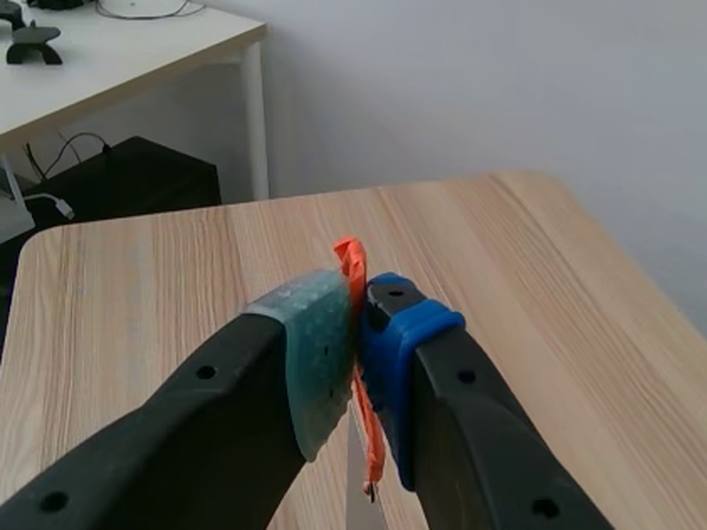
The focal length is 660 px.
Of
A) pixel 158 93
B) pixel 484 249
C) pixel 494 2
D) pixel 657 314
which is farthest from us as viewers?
pixel 158 93

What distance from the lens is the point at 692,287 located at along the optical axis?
96.0cm

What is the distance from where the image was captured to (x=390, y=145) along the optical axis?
3.729ft

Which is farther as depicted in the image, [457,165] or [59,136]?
[59,136]

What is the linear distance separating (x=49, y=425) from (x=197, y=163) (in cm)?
80.8

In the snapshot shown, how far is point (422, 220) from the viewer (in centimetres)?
71.2

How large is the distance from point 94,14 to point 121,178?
0.27 metres

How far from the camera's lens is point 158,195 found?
117.1 centimetres

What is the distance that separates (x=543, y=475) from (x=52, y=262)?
2.156ft

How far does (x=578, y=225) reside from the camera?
28.13 inches

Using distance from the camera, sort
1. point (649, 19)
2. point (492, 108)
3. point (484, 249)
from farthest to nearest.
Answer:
point (492, 108)
point (649, 19)
point (484, 249)

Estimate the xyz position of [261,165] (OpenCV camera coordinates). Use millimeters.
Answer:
(-175, -192, 1298)

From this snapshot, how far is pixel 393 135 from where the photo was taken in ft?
3.68

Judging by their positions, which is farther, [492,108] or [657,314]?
[492,108]

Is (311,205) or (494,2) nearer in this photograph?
(311,205)

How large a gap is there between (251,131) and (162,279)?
0.67 metres

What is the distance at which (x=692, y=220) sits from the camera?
0.90 m

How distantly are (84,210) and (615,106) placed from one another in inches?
33.58

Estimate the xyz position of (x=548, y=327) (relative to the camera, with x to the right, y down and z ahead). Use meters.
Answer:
(0.180, 0.058, 0.591)

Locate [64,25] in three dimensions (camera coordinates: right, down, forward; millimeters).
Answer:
(-458, -382, 1098)

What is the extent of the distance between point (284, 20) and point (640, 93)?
0.59 metres

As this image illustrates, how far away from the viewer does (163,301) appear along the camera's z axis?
0.61 m

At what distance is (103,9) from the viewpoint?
1162mm
